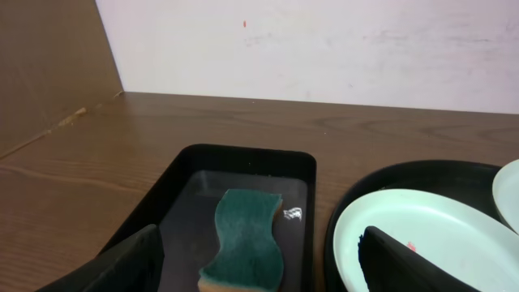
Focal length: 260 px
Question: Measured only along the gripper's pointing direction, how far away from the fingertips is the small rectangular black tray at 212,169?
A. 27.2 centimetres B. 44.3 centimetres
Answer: A. 27.2 centimetres

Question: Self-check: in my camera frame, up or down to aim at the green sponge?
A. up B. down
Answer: B. down

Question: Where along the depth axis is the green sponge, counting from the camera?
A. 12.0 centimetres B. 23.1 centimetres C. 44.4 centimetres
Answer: B. 23.1 centimetres

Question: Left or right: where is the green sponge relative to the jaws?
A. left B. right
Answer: A. left

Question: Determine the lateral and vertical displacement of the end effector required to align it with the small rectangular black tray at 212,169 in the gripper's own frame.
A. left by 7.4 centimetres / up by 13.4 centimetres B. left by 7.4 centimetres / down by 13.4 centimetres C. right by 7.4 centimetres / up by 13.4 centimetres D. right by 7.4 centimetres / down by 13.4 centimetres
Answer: B. left by 7.4 centimetres / down by 13.4 centimetres

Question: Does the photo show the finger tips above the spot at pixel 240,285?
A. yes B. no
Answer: A. yes

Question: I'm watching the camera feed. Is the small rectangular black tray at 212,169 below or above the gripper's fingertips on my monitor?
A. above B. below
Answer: A. above

